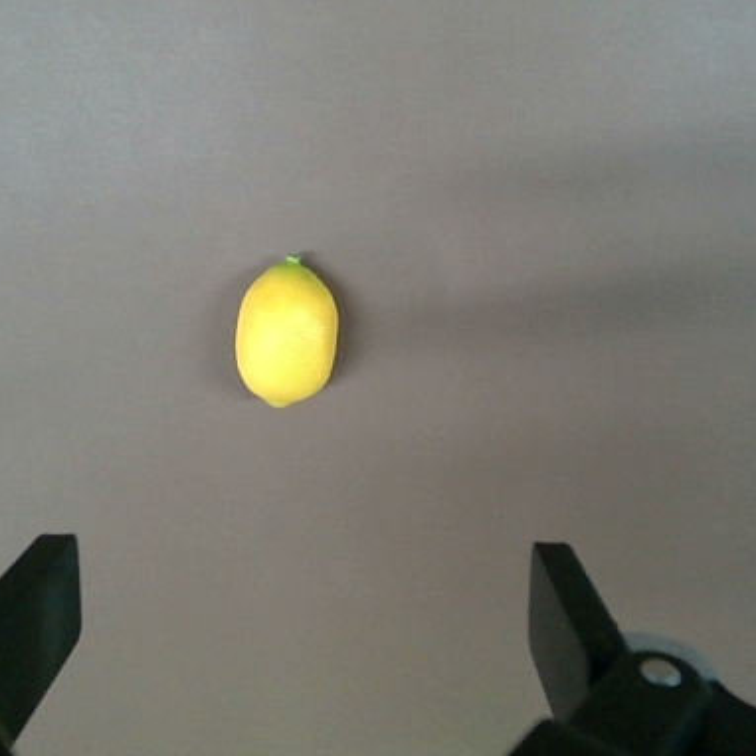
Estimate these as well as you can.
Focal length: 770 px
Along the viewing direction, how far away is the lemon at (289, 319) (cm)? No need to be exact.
I'd say 45 centimetres.
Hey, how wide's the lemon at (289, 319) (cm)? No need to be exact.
I'd put it at 6 centimetres.
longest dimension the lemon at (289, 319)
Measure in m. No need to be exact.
Roughly 0.09 metres at its longest.
